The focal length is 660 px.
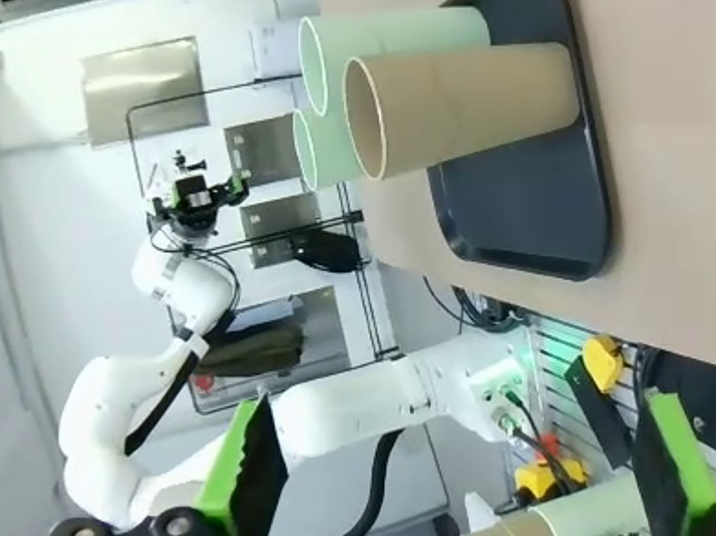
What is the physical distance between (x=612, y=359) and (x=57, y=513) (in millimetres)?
3959

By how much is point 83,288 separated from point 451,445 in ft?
8.368

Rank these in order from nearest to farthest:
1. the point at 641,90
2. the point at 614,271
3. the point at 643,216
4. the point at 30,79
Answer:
the point at 641,90 → the point at 643,216 → the point at 614,271 → the point at 30,79

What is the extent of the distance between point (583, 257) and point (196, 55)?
4034 millimetres

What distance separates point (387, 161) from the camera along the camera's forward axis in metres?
0.417

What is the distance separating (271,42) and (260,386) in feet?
7.424

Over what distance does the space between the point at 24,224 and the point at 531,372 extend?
3.835m

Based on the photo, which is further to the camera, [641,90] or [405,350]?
[405,350]

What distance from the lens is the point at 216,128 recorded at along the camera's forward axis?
13.666 feet

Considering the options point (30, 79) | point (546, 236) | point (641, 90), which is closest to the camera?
point (641, 90)

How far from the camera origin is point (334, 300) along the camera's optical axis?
4.492 m

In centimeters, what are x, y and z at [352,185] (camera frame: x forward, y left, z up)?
(441.5, 4.1, 54.7)

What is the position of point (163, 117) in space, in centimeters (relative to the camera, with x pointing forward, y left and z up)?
(406.9, 125.9, 94.0)

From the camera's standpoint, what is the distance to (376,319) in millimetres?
4587

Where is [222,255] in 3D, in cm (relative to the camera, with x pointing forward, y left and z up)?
(426.7, 88.4, 7.7)

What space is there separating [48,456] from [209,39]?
9.458 ft

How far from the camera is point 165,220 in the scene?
103.2 cm

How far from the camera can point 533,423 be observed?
946mm

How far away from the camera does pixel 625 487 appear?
716 mm

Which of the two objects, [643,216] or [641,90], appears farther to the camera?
[643,216]

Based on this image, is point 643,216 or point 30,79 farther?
point 30,79

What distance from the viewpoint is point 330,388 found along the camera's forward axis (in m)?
0.930

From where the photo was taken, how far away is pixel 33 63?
3835 millimetres
